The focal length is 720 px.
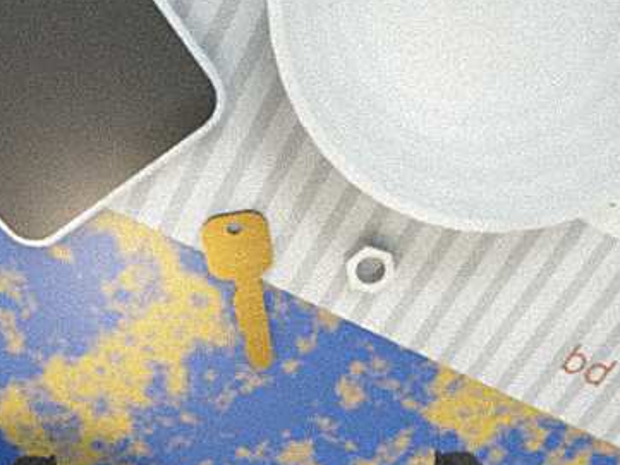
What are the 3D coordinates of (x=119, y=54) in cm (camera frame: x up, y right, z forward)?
(4.4, -4.8, 17.7)

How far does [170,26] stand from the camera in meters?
0.176

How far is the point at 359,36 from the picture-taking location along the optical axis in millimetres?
183

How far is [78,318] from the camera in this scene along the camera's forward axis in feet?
0.690

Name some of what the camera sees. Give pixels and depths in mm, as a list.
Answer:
- key (244, 270): 205 mm
- nut (375, 278): 208 mm
- bowl (522, 19): 188 mm

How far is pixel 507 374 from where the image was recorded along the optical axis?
0.228m

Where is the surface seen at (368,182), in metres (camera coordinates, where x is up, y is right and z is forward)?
(0.012, 0.013, 0.171)

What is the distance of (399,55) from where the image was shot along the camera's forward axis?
0.188 m

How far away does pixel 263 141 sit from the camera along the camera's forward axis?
0.643 ft

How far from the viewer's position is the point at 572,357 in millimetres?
227

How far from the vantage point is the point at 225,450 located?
0.756 feet
